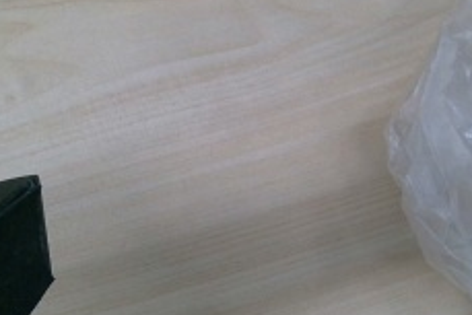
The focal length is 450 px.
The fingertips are 4.9 centimetres off the tabletop.
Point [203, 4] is 0.0 centimetres above the tabletop.
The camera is 16.0 centimetres above the tabletop.
